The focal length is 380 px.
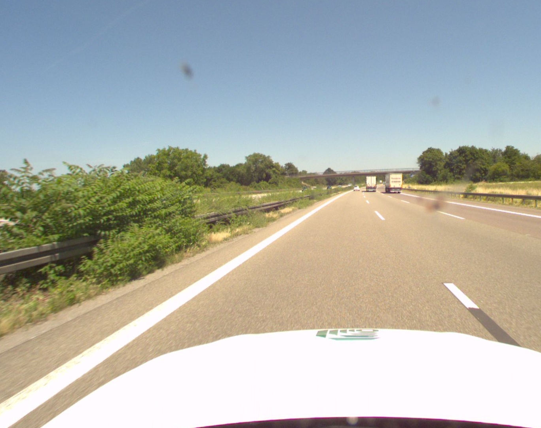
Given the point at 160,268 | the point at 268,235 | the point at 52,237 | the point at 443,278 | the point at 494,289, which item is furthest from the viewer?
the point at 268,235

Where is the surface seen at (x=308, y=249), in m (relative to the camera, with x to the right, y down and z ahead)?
(1.03, 0.86, 9.70)

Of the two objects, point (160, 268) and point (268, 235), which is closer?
point (160, 268)

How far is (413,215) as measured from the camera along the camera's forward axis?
19057mm

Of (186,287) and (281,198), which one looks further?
(281,198)

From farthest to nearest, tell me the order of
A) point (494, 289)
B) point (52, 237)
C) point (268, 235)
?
point (268, 235) → point (52, 237) → point (494, 289)

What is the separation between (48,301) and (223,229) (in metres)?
7.33

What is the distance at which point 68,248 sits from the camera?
21.4 ft

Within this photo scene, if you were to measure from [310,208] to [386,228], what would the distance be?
14.1 metres

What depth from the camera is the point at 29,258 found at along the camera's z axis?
6.65 meters

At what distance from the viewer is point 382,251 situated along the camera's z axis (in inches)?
345

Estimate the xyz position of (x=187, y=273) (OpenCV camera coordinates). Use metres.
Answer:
(-1.41, 1.03, 7.43)

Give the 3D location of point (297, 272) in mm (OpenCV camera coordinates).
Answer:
(538, 1036, 7083)

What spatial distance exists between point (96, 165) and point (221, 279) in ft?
12.0

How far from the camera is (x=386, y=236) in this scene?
37.3 ft

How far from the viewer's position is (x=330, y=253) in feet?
28.8

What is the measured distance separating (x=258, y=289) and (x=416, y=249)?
15.2 ft

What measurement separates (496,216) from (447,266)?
12.9m

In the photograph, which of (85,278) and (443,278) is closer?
(443,278)

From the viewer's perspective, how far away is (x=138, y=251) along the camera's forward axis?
7593 millimetres

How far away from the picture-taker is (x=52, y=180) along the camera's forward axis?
7.59 m

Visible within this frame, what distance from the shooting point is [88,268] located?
782 cm

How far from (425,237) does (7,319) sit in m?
9.48
